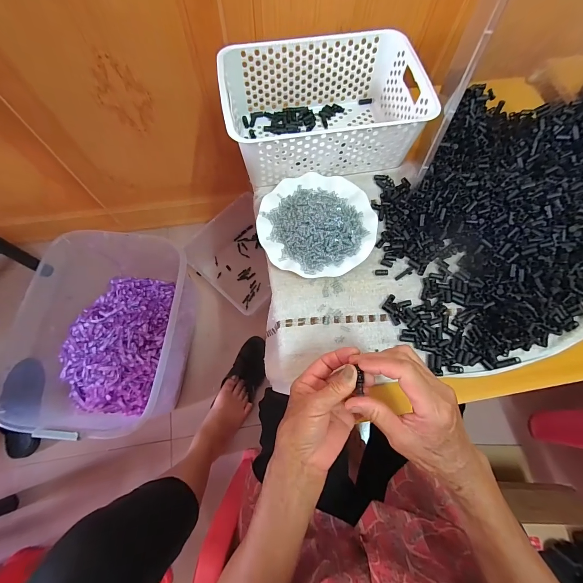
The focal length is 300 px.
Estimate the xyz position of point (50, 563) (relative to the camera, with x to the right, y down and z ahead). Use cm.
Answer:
(-27.1, 30.5, 33.2)

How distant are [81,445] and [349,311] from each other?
851 millimetres

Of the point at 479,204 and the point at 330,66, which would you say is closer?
the point at 479,204

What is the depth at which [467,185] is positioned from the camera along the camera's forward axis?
446 millimetres

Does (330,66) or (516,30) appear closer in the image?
(330,66)

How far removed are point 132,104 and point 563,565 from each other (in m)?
1.210

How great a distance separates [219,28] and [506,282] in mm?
638

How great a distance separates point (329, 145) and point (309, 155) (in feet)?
0.110

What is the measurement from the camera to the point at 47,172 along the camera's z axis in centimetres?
86.2

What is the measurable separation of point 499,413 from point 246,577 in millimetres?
851

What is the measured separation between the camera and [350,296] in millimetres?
447

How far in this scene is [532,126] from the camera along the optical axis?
479mm

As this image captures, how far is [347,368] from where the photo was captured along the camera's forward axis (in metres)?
0.308

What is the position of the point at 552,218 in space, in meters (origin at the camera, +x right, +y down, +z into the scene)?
(0.368, -0.103, 0.417)

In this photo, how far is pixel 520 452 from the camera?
2.653 feet

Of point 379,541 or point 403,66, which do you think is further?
point 403,66

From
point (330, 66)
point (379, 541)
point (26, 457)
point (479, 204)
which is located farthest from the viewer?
point (26, 457)

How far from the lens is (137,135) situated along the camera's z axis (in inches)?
27.25

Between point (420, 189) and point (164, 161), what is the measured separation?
64.6cm

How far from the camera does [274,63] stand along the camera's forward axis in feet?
1.624

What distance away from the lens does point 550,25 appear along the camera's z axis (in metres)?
0.576

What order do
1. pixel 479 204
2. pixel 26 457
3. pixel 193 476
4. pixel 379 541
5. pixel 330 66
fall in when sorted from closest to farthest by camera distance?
pixel 379 541
pixel 479 204
pixel 330 66
pixel 193 476
pixel 26 457

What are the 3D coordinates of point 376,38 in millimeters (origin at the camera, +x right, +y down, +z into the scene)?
(142, -419, 491)
